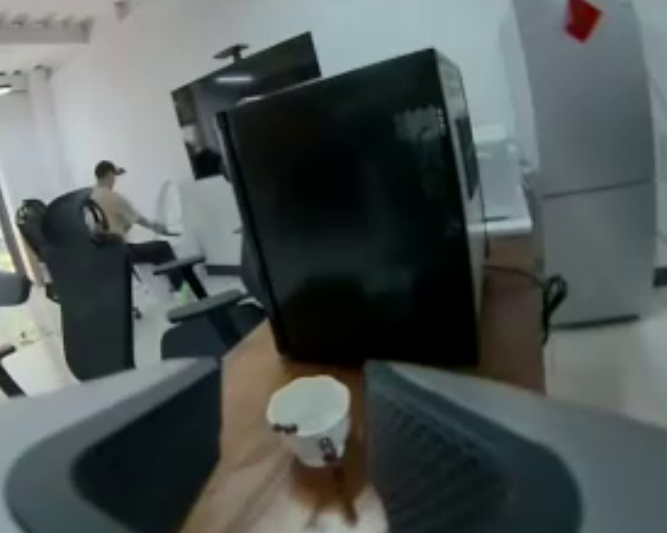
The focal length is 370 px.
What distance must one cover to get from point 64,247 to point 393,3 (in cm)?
209.5

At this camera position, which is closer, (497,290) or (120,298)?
(497,290)

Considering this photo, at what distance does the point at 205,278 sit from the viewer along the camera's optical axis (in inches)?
134.09

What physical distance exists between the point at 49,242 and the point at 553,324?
2.145m

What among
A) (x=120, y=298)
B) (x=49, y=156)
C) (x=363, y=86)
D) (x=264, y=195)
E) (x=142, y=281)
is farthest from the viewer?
(x=49, y=156)

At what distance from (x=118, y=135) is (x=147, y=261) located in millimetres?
1601

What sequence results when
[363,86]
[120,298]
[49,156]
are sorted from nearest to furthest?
[363,86]
[120,298]
[49,156]

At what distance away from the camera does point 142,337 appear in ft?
8.958

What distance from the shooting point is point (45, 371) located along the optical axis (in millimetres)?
2373

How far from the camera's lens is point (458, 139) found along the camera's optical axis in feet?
1.533

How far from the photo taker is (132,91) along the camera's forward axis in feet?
10.040

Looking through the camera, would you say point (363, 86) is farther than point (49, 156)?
No

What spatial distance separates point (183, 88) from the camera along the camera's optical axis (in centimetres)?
232.9

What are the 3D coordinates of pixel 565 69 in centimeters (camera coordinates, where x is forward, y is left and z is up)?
(121.4, -95.5, 73.8)

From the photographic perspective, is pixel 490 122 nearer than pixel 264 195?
No

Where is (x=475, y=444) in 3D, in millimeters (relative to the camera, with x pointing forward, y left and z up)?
(78, -32, -40)

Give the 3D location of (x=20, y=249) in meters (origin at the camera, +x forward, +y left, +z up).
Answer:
(4.216, 4.483, 0.061)

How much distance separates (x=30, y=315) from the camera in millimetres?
3507

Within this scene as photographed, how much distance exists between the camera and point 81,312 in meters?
1.008

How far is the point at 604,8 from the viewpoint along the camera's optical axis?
1063 mm

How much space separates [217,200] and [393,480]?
315.8 centimetres

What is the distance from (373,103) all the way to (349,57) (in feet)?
6.365

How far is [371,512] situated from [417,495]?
370mm
